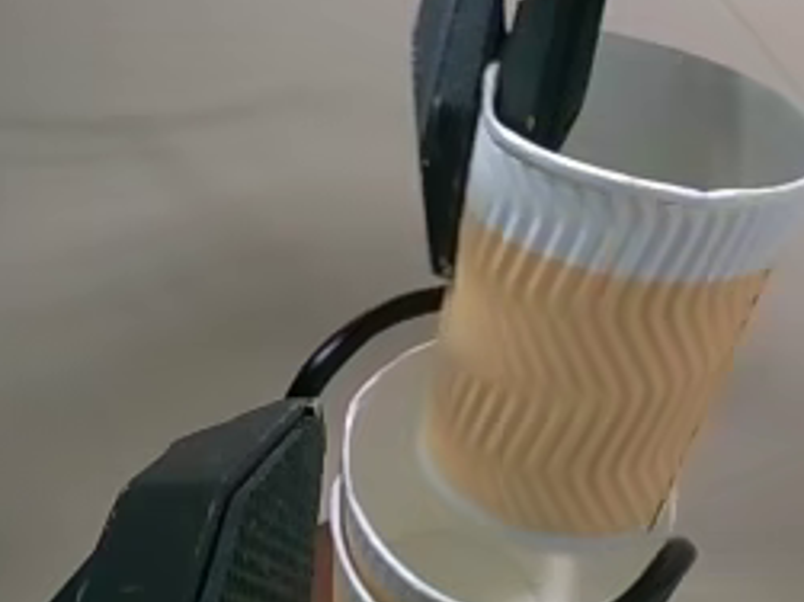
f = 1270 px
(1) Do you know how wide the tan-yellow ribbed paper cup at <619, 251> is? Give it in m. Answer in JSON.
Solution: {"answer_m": 0.053}
